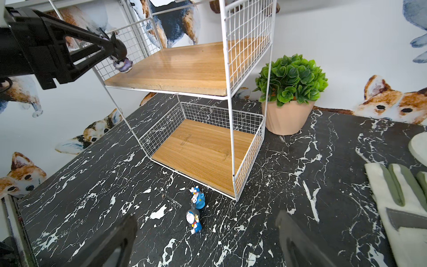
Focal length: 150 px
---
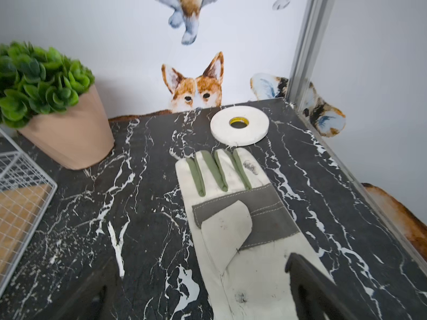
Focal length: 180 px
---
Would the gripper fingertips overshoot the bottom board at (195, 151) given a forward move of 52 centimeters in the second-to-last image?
Yes
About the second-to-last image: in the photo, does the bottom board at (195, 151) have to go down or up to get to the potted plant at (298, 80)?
up
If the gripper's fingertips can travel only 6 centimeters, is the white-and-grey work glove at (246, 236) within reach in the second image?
No
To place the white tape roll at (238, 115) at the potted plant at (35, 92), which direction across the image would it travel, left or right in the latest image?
left
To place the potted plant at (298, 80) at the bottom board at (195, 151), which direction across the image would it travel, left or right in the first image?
left
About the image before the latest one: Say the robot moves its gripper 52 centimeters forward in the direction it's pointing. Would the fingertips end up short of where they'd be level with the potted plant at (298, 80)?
No
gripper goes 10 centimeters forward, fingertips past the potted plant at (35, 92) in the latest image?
No
